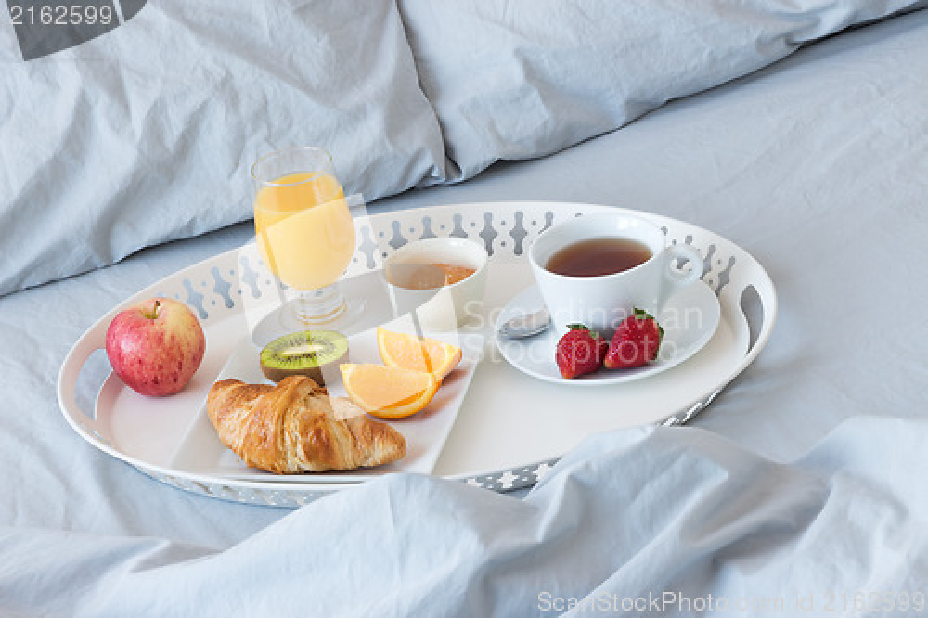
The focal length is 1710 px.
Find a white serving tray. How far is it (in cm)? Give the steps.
Position in the image: (498, 392)
Opposite edges: (58, 392), (771, 320)
Size in pixels = √((771 − 58)² + (392 − 320)²) = 717 px
True size ≈ 48.6 cm
Depth = focal length × true size ÷ size in pixels = 1710 × 48.6 ÷ 717 = 115.9 cm
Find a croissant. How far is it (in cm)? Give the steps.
Position in the image: (297, 427)
Opposite edges: (206, 407), (405, 451)
Size in pixels = √((405 − 206)² + (451 − 407)²) = 204 px
True size ≈ 12.7 cm
Depth = focal length × true size ÷ size in pixels = 1710 × 12.7 ÷ 204 = 106.5 cm
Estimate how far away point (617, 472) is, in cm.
91.4
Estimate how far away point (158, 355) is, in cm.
117.0
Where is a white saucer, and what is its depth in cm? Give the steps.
Position in the image: (674, 346)
Opposite edges: (500, 351), (717, 325)
Size in pixels = √((717 − 500)² + (351 − 325)²) = 219 px
True size ≈ 15.0 cm
Depth = focal length × true size ÷ size in pixels = 1710 × 15.0 ÷ 219 = 117.1 cm
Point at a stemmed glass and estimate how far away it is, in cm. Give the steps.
Position in the image: (305, 232)
Opposite edges: (288, 149), (322, 325)
Size in pixels = √((322 − 288)² + (325 − 149)²) = 179 px
True size ≈ 13.1 cm
Depth = focal length × true size ÷ size in pixels = 1710 × 13.1 ÷ 179 = 125.1 cm
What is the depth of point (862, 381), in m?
1.104
